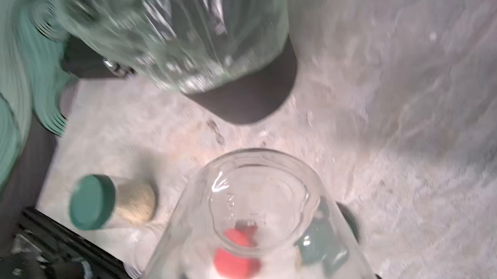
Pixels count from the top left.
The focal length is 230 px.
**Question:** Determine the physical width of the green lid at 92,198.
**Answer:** approximately 6.7 cm

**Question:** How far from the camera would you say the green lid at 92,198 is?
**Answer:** approximately 35.4 cm

